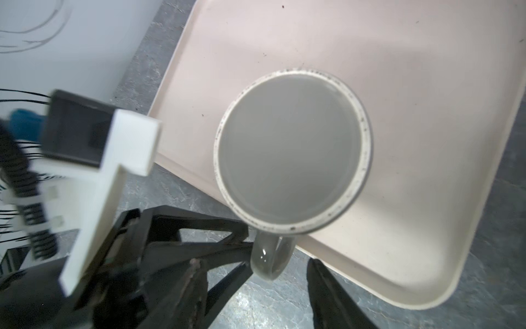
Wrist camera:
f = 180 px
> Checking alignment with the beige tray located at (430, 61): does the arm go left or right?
The answer is right.
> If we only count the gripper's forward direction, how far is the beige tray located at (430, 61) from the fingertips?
Approx. 4.9 inches.
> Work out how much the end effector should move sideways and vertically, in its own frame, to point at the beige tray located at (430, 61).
It's 6.3 inches to the right and 3.5 inches up.
